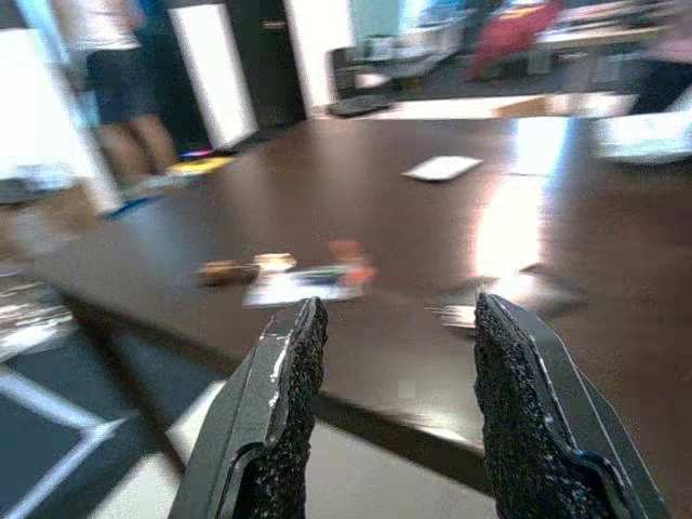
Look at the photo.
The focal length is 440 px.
1. What's the distance to the spot at pixel x=536, y=449 from the camera position? No need to be exact. Don't use digits.
sixty-nine millimetres
2. The spot at pixel x=588, y=409: less than 110 millimetres from camera? True or false?
true
3. Please report the distance between the lens and the spot at pixel x=327, y=150. No need to be exact. Don't use digits.
eight hundred twenty-nine millimetres
4. Which of the spot at pixel x=261, y=494 and the spot at pixel x=336, y=283 is the camera farther from?
the spot at pixel x=336, y=283
5. Quick one: depth of the spot at pixel x=593, y=436? No need to be exact. Don't use digits.
sixty-six millimetres
